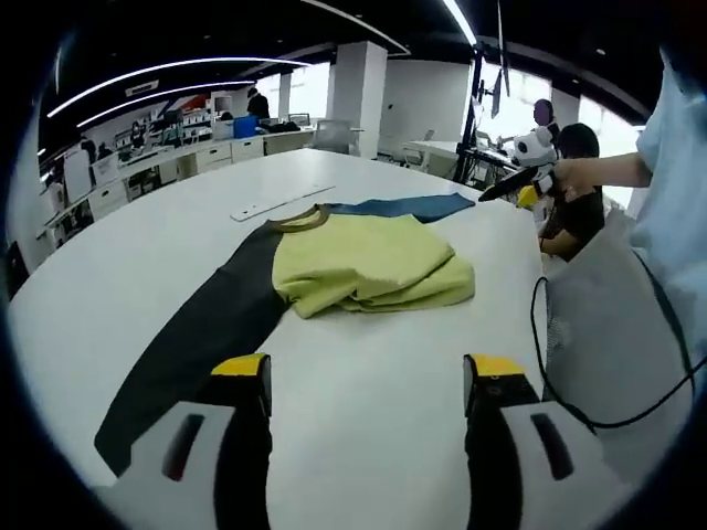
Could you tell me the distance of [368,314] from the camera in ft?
0.871

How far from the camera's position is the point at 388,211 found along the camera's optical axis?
50.9 cm

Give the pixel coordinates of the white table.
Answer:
(133, 254)

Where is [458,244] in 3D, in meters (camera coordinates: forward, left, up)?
(0.423, -0.182, 0.028)

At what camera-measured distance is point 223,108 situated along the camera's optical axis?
3.506 metres

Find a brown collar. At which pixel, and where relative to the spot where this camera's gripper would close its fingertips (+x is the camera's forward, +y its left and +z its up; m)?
[297,220], offset (0.305, 0.125, 0.125)

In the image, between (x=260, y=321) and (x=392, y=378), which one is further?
(x=260, y=321)

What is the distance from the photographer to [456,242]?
431mm

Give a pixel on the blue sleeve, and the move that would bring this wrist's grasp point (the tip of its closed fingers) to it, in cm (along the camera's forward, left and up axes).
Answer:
(403, 207), offset (41.6, -9.6, 17.5)

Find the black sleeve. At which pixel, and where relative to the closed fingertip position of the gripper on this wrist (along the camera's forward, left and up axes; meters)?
(193,331), offset (0.078, 0.190, -0.032)

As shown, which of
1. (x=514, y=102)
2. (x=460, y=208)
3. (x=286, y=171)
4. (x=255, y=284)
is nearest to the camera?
(x=255, y=284)

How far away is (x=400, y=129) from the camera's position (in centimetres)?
460.5

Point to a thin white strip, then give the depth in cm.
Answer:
(276, 201), 51.4 cm

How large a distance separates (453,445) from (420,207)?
0.503m

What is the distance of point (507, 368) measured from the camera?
8.4cm

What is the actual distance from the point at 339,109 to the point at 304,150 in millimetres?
3638

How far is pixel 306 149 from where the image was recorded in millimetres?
1154

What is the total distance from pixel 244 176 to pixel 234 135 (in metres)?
2.036

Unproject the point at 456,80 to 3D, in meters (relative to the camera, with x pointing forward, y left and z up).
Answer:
(3.520, -1.937, 3.762)

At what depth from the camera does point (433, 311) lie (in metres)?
0.276

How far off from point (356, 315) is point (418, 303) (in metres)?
0.079

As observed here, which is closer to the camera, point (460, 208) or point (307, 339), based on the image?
point (307, 339)
